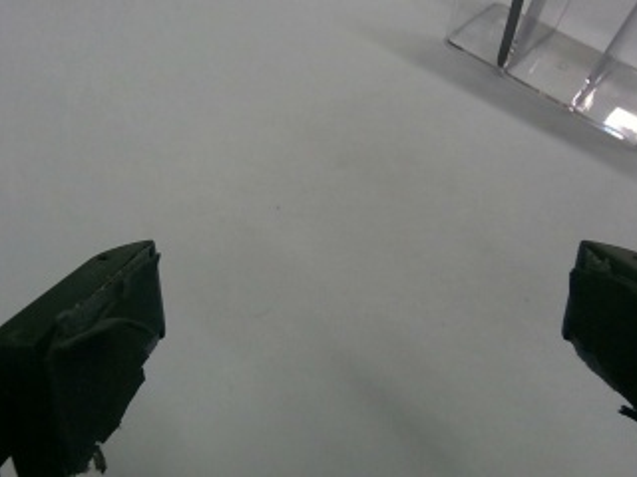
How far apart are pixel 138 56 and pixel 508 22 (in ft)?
0.69

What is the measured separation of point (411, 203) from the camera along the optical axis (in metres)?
0.20

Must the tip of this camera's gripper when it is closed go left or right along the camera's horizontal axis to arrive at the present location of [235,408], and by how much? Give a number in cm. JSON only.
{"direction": "left", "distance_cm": 4.0}

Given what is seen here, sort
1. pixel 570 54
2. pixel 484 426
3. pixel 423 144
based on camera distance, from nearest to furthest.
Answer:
pixel 484 426, pixel 423 144, pixel 570 54

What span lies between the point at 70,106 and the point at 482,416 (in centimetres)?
25.2

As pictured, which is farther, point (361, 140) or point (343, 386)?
point (361, 140)

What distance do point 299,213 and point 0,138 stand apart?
0.17 m

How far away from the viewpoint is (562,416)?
6.10 inches

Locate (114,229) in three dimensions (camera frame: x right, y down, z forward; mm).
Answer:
(-93, -4, 196)

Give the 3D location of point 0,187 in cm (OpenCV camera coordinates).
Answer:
(-15.5, -2.5, 21.0)

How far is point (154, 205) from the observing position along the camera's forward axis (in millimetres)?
203

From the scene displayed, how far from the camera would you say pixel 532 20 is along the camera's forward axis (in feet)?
0.74

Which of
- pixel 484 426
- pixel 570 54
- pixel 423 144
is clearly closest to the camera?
pixel 484 426

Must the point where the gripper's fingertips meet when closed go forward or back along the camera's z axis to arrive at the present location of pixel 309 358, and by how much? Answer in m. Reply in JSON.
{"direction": "forward", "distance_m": 0.054}

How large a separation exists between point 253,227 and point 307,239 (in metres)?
0.03

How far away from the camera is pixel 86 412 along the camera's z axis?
6.5 cm

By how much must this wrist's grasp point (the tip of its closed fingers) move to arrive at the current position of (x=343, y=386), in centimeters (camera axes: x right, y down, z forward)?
(0.0, 4.7, 4.9)

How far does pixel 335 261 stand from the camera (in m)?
0.19

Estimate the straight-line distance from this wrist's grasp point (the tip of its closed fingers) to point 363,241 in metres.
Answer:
0.08

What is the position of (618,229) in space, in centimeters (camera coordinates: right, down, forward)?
(13.6, -0.4, 19.3)

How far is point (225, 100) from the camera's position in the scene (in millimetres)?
237

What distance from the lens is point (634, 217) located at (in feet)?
0.64

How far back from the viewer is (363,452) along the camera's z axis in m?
0.15

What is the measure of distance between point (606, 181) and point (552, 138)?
34 mm

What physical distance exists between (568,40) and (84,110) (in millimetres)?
279

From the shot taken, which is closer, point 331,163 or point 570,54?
point 331,163

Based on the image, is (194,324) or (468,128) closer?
(194,324)
